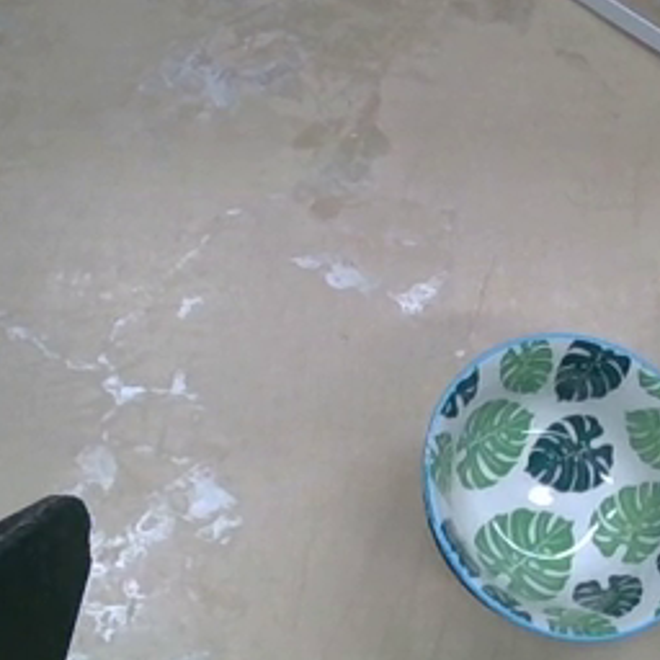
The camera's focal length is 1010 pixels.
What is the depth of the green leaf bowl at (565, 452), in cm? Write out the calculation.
Physical size ≈ 12.0 cm
Edge pixels: (521, 625), (608, 344)
Size in pixels = √((608 - 521)² + (625 - 344)²) = 294 px
Distance = focal length · physical size / size in pixels = 1010 · 12.0 / 294 = 41.2 cm
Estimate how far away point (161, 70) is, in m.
0.497
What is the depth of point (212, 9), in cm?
51.1
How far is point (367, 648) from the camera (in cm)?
43.6
